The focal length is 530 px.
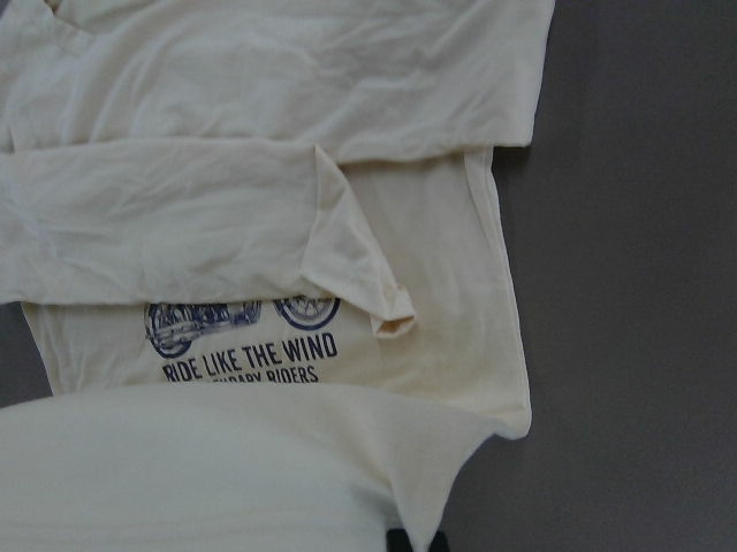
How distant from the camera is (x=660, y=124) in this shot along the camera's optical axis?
263 millimetres

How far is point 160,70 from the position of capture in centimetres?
36.2

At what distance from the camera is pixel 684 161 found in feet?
0.859

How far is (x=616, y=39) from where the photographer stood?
10.38 inches

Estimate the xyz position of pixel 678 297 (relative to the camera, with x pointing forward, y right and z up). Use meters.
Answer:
(0.274, 0.159, -0.012)

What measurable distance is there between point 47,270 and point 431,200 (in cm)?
33.2

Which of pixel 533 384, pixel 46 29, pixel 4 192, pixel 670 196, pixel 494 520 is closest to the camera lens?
pixel 670 196

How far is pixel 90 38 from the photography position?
379 millimetres

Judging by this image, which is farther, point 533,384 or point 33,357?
point 33,357

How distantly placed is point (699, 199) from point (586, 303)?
75mm

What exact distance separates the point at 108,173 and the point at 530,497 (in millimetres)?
366

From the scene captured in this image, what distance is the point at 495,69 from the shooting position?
286mm

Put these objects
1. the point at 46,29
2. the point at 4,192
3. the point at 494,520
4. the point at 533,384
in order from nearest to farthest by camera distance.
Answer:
the point at 533,384, the point at 494,520, the point at 46,29, the point at 4,192

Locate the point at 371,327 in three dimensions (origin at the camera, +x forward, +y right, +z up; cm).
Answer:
(34.2, 0.1, -3.4)

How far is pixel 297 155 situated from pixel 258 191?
0.037m

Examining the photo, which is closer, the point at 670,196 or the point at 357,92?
the point at 670,196

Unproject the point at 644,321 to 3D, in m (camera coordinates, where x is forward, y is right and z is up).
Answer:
(0.282, 0.145, -0.025)

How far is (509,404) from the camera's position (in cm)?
31.7

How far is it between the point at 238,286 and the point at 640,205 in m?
0.255

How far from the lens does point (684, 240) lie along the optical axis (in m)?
0.268

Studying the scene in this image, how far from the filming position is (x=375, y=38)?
30.6cm

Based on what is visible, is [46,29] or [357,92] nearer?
[357,92]

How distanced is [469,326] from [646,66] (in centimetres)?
16.4
